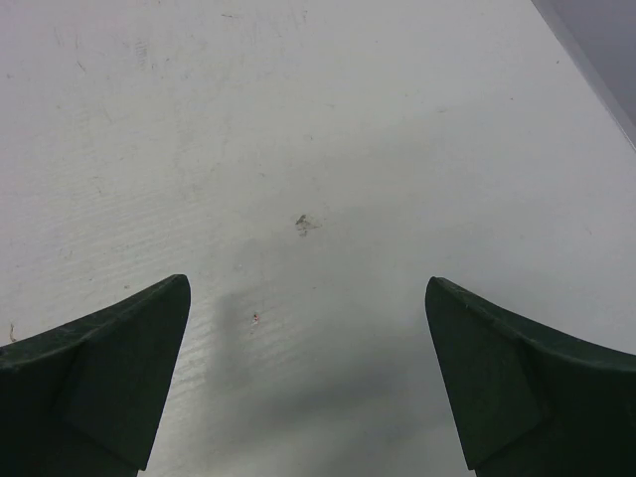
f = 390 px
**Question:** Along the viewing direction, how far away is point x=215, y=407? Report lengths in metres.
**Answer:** 0.167 metres

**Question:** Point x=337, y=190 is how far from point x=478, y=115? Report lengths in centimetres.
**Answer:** 9.1 centimetres

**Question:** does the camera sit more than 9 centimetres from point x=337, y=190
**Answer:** yes

